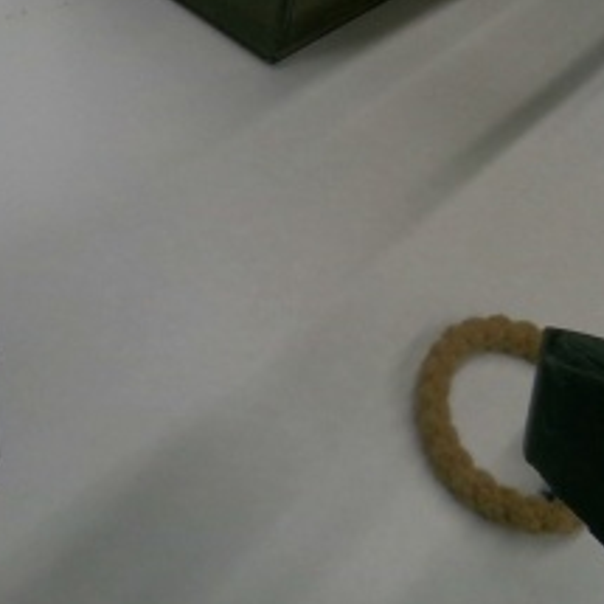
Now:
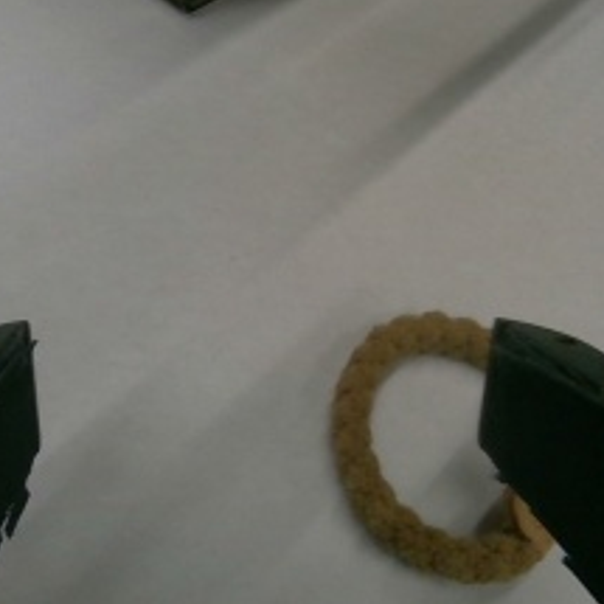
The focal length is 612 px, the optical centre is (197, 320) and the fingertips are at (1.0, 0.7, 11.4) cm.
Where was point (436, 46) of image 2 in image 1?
[487, 94]
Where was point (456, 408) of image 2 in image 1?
[519, 395]
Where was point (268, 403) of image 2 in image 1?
[359, 387]
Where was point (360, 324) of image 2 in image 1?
[435, 324]
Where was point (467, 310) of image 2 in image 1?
[525, 314]
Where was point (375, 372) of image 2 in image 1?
[451, 362]
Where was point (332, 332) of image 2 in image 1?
[410, 331]
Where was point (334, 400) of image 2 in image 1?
[417, 385]
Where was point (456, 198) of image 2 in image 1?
[510, 222]
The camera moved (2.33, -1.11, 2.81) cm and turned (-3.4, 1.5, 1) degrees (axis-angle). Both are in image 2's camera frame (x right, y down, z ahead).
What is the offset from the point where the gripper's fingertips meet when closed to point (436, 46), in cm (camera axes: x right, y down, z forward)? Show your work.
In image 1: (487, 94)
Lens distortion: small
Without the rotation = (487, 94) rotated by (3.4, -1.5, -1) degrees = (470, 50)
Shift in x = 470 − 436 = 34 px
Pixels from centre = 470 − 197 = 273 px
Depth = (focal length × move right − pixels from centre × move ahead) ÷ shift = (612 × 2.33 − 273 × 2.81) ÷ 34 = (1425.96 − 767.13) ÷ 34 = 658.83 ÷ 34 = 19.4 cm
Right of the camera = (x − centre x) × depth ÷ focal length = (436 − 197) × 19.4 ÷ 612 = 7.6 cm
Down from the camera = (y − centre y) × depth ÷ focal length = (46 − 320) × 19.4 ÷ 612 = -8.7 cm
From the fingertips = (right, down, depth) − fingertips = (7.6, -8.7, 19.4) − (1.0, 0.7, 11.4) = (6.6, -9.4, 8.0) cm
Between the fingers? no
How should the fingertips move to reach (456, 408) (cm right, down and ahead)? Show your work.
In image 1: (519, 395)
Lens distortion: small
Without the rotation = (519, 395) rotated by (3.4, -1.5, -1) degrees = (498, 352)
Shift in y = 352 − 408 = -56 px
Pixels from centre = 352 − 320 = 32 px
Depth = (focal length × move down − pixels from centre × move ahead) ÷ shift = (612 × (-1.11) − 32 × 2.81) ÷ (-56) = (-679.32 − 89.92) ÷ (-56) = -769.24 ÷ (-56) = 13.7 cm
Right of the camera = (x − centre x) × depth ÷ focal length = (456 − 197) × 13.7 ÷ 612 = 5.8 cm
Down from the camera = (y − centre y) × depth ÷ focal length = (408 − 320) × 13.7 ÷ 612 = 2.0 cm
From the fingertips = (right, down, depth) − fingertips = (5.8, 2.0, 13.7) − (1.0, 0.7, 11.4) = (4.8, 1.3, 2.3) cm
Between the fingers? no
